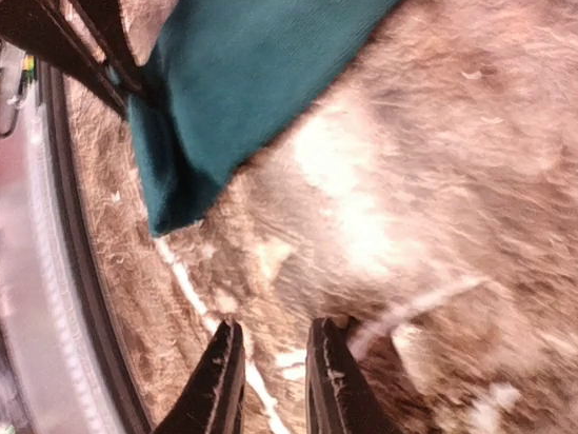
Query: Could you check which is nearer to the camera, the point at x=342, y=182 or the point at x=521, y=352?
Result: The point at x=521, y=352
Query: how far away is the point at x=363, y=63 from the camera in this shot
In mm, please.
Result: 90 mm
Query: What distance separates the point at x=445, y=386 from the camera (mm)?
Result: 80 mm
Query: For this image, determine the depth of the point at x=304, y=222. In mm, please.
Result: 105 mm
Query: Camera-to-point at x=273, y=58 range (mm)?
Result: 102 mm
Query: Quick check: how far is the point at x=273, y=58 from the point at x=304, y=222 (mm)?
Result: 50 mm
